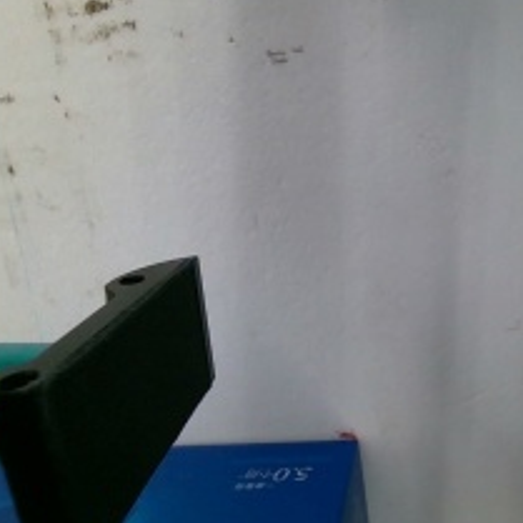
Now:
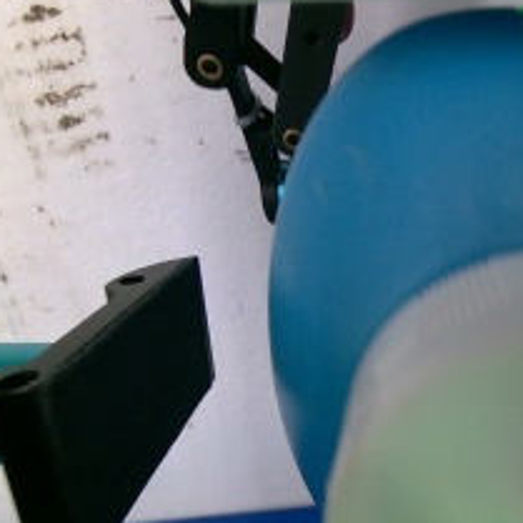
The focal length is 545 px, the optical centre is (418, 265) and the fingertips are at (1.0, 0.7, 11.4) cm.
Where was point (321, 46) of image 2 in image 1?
out of view
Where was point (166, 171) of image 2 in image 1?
[192, 68]
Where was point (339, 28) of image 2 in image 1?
out of view
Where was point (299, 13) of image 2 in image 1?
out of view
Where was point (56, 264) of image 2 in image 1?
[67, 159]
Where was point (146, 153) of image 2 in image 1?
[173, 47]
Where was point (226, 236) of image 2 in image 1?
[249, 142]
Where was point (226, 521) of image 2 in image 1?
[218, 451]
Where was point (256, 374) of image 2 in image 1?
[266, 292]
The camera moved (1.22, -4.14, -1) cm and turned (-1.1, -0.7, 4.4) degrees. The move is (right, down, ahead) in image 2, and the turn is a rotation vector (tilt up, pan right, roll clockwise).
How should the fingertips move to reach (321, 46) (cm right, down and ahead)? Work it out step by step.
Same point in image 1: out of view, so can't triangulate
Depth ~ 12.7 cm
Right of the camera = (x - centre x) * depth / focal length = (321 - 418) * 12.7 / 545 = -2.3 cm
Down from the camera = (y - centre y) * depth / focal length = (46 - 265) * 12.7 / 545 = -5.1 cm
Offset = (right, down, depth) - fingertips = (-2.3, -5.1, 12.7) - (1.0, 0.7, 11.4) = (-3.3, -5.8, 1.3) cm
If I closed now, would that point be between the fingertips? no
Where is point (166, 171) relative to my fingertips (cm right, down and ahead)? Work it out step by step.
Same point in image 1: (192, 68)
Lens distortion: small
With the camera's turn undone = (192, 68) rotated by (1.1, 0.7, -4.4) degrees = (183, 75)
Parallax in y = 75 - 171 = -96 px
Pixels from centre = 75 - 265 = -190 px
Depth = (focal length * move down - pixels from centre * move ahead) / parallax = (545 * (-4.14) - (-190) * (-1)) / (-96) = (-2256.3 - 190) / (-96) = -2446.3 / (-96) = 25.5 cm
Right of the camera = (x - centre x) * depth / focal length = (166 - 418) * 25.5 / 545 = -11.8 cm
Down from the camera = (y - centre y) * depth / focal length = (171 - 265) * 25.5 / 545 = -4.4 cm
Offset = (right, down, depth) - fingertips = (-11.8, -4.4, 25.5) - (1.0, 0.7, 11.4) = (-12.8, -5.1, 14.1) cm
If I closed now, would that point be between the fingertips? no
